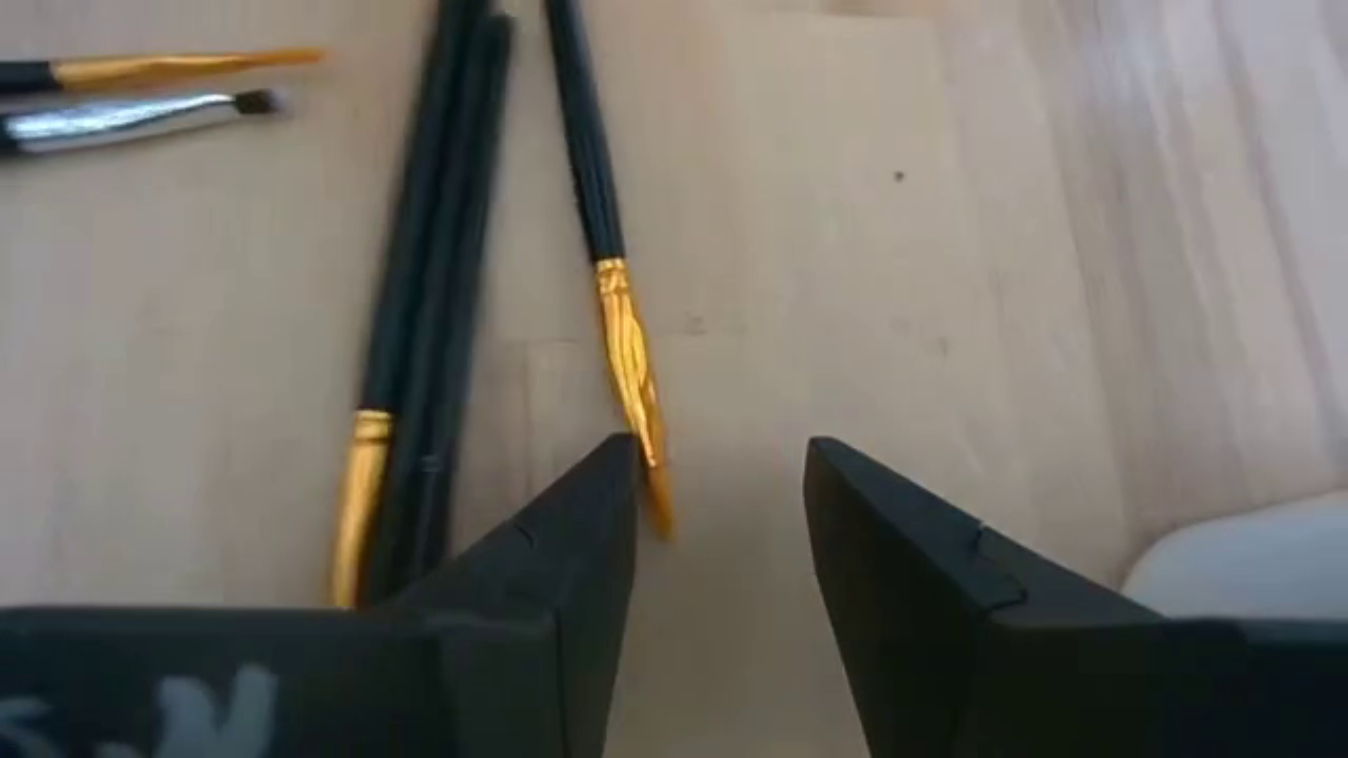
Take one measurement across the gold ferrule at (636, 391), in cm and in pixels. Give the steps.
True size ≈ 4.8 cm
Edges: (606, 259), (669, 536)
Apparent size = √((669 - 606)² + (536 - 259)²) = 284 px
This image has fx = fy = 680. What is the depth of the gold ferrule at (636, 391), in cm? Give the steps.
Distance from the camera = focal length · true size / apparent size = 680 · 4.8 / 284 = 11.5 cm
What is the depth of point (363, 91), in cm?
11.9
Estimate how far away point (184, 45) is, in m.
0.12
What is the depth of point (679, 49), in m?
0.13
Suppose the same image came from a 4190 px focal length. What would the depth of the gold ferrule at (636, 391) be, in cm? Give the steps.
Distance from the camera = focal length · true size / apparent size = 4190 · 4.8 / 284 = 70.8 cm
